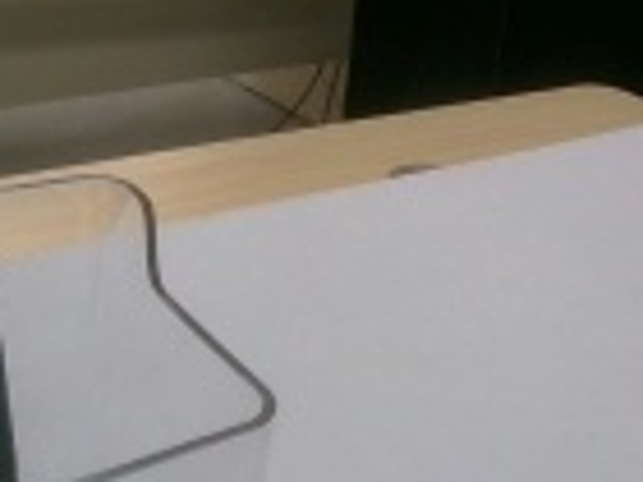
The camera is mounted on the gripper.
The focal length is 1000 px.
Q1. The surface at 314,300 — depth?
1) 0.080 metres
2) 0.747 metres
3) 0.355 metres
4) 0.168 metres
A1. 3

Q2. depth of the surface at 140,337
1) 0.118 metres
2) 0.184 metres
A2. 2

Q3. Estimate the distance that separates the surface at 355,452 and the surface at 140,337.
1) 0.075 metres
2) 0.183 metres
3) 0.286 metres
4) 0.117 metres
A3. 4

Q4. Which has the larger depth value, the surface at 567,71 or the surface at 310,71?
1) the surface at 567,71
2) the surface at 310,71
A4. 2

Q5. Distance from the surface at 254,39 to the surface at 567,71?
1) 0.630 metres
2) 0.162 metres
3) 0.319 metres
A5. 1

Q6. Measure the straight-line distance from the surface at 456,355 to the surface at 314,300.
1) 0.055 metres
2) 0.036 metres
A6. 1

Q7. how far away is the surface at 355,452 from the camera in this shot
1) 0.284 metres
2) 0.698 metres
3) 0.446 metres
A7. 1

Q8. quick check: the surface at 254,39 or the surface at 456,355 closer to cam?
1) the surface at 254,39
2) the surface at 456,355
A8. 2

